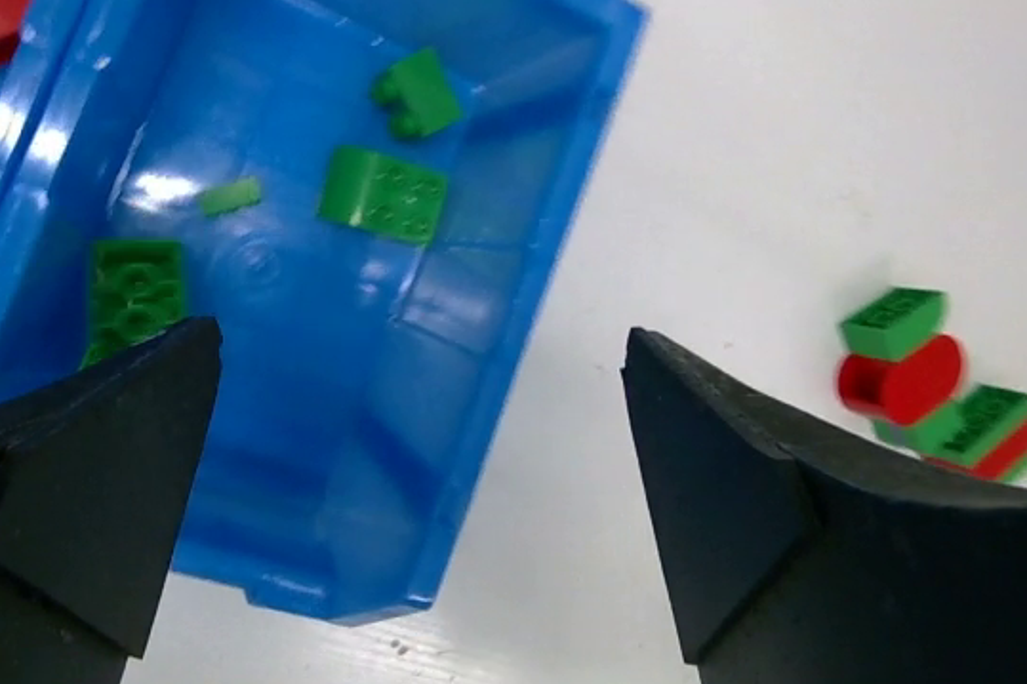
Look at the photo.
Which direction word would mislead someone about where the red cylinder at column 898, row 393 is relative to the green block at column 382, row 195, right or left? Left
If this photo were flipped left-to-right, would the red cylinder at column 898, row 393 appear to the left or right of the green block at column 382, row 195? Left
Scanning the photo from top to bottom, do you reach the red cylinder at column 898, row 393 after the green brick at column 416, row 94? Yes
